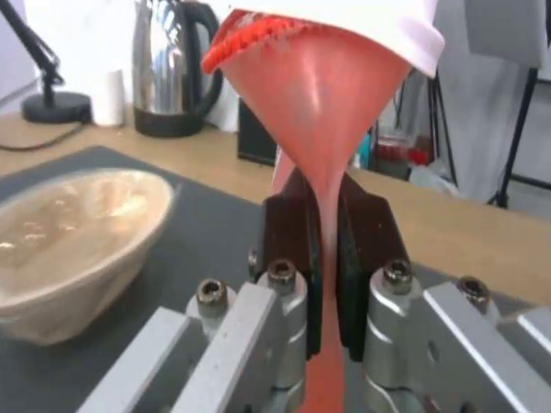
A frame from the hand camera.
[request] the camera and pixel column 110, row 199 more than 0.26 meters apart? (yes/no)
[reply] yes
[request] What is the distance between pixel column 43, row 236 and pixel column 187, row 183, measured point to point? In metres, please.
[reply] 0.260
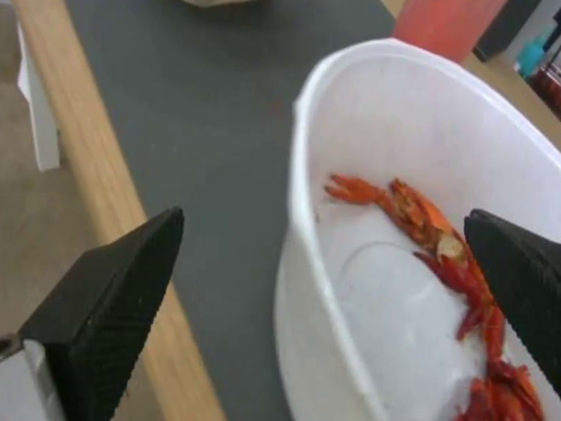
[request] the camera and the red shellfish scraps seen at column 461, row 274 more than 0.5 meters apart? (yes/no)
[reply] no
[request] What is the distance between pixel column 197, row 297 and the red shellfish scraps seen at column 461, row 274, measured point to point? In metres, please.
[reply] 0.187
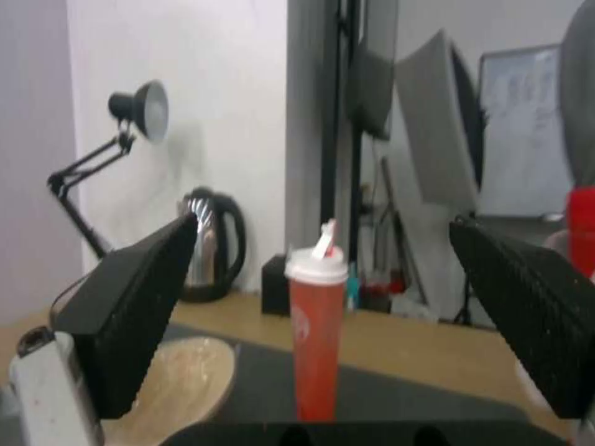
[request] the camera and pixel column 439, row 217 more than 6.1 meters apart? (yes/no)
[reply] no
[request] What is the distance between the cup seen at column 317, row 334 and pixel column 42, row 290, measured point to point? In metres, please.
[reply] 1.196
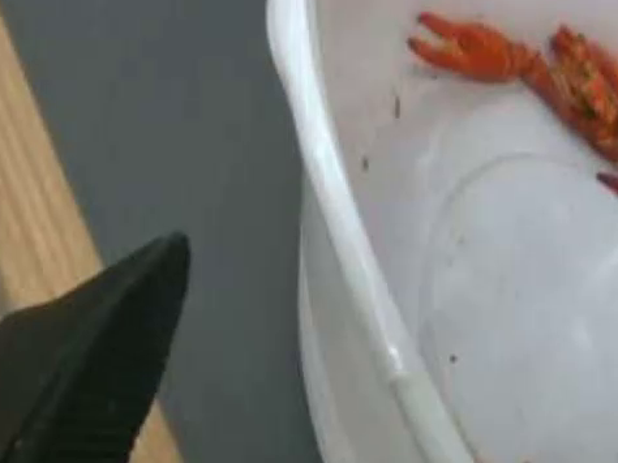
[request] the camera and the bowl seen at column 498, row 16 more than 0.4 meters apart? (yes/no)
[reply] no
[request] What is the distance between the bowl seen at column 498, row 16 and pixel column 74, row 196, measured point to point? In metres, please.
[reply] 0.151
